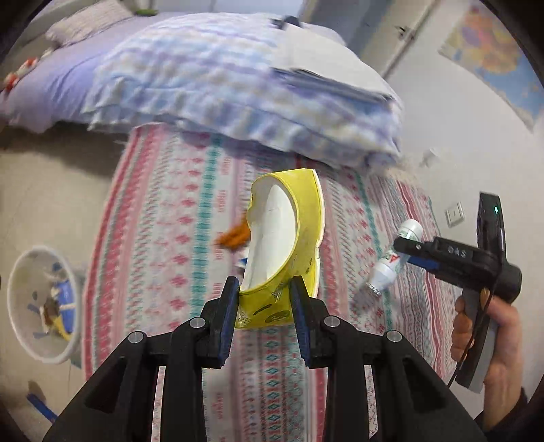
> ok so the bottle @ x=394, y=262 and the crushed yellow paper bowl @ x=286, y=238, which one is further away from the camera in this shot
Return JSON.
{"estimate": "bottle"}
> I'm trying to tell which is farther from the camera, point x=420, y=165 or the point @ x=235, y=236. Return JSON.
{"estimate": "point x=420, y=165"}
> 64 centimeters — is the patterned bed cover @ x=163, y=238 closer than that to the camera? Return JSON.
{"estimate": true}
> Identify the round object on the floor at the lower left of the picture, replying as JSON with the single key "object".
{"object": "bin"}
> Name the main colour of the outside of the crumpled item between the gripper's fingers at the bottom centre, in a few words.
Yellow
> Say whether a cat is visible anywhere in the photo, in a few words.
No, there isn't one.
